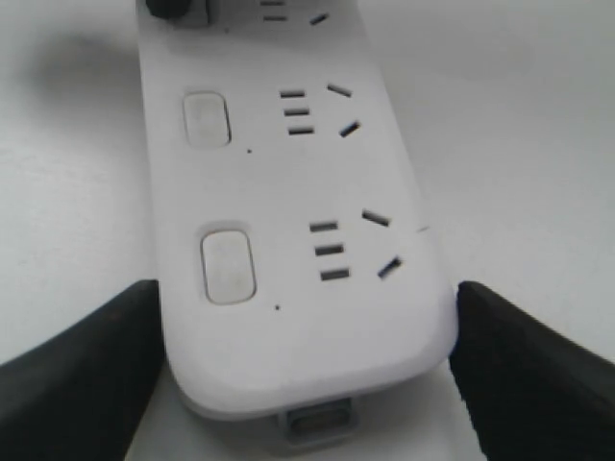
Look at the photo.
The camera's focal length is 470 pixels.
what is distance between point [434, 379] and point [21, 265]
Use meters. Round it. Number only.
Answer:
0.12
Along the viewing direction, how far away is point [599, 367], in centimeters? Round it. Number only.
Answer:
8
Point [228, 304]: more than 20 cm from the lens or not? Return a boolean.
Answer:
false
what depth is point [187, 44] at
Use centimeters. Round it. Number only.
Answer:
14
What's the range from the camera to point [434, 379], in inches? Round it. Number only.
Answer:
5
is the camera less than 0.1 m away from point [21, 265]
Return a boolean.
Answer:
false
